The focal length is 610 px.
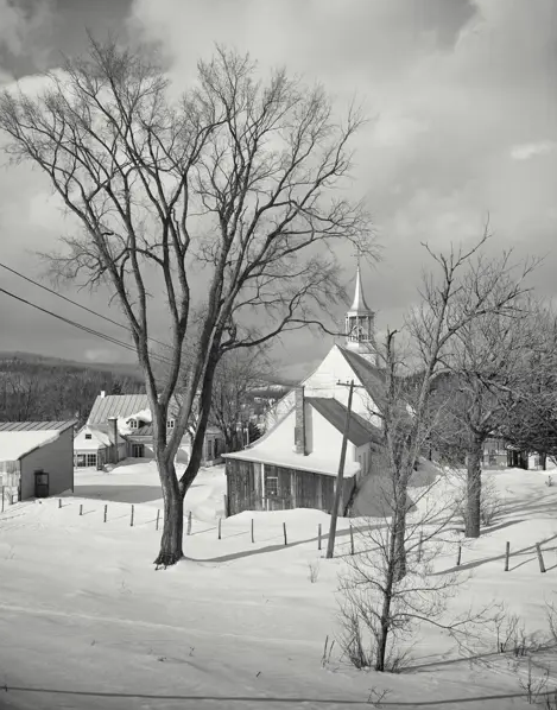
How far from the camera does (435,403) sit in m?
21.1

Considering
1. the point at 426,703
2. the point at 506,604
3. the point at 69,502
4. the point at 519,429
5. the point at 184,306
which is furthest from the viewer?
the point at 69,502

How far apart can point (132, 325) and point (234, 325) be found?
2.71 m

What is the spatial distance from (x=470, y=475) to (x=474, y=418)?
6.32 feet

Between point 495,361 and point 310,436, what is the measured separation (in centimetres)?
1542

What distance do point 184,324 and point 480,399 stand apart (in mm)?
10524

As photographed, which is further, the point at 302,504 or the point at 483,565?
the point at 302,504

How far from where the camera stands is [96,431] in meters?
60.9

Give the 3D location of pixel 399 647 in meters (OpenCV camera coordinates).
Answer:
(2.08, 5.03, 10.62)

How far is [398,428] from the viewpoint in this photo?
16.3m

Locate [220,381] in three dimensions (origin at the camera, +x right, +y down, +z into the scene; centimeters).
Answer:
(-528, 242, 5583)

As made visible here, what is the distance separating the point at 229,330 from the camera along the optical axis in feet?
55.3

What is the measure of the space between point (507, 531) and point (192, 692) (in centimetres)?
1683

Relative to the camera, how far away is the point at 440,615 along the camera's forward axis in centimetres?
1211

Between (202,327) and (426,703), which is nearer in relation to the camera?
(426,703)

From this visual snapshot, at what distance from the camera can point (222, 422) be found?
5690 centimetres

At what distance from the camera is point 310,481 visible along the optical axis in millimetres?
30609

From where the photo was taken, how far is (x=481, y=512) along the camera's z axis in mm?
25098

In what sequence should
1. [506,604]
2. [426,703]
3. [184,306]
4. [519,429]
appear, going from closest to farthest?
[426,703] → [506,604] → [184,306] → [519,429]

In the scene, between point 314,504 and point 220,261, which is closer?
point 220,261

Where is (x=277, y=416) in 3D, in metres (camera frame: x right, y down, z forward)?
(-0.09, 5.00, 50.32)

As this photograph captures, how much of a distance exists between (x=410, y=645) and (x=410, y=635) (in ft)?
1.55

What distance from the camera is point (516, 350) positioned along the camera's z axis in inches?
778
